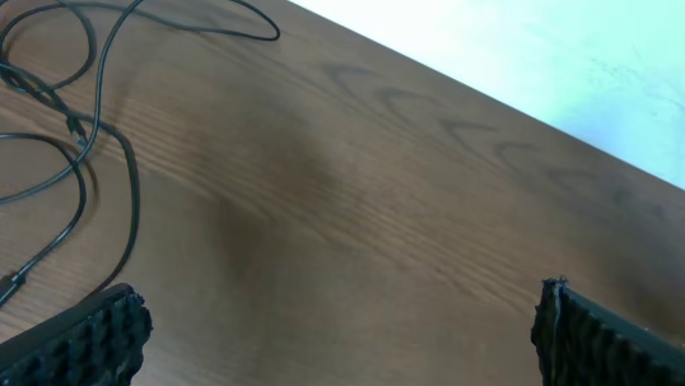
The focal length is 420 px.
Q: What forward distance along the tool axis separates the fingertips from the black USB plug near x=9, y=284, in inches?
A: 7.9 in
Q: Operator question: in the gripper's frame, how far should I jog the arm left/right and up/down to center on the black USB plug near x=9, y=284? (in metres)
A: left: 0.290 m / down: 0.175 m
